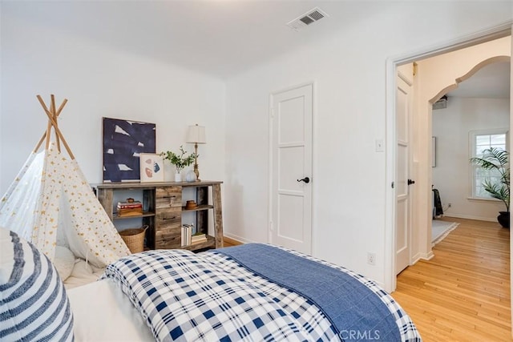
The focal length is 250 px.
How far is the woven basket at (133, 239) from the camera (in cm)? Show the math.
Edge pixels: (119, 232), (145, 232)
Real size: about 27.9 cm
Apparent size = 145 - 119 = 26 px
Depth = focal length * real size / apparent size = 250 * 27.9 / 26 = 268.3 cm
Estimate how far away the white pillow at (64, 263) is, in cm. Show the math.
Edge pixels: (67, 248), (63, 281)
Real size: about 25.1 cm
Apparent size = sqrt((67 - 63)^2 + (281 - 248)^2) = 33 px
Depth = focal length * real size / apparent size = 250 * 25.1 / 33 = 190.2 cm
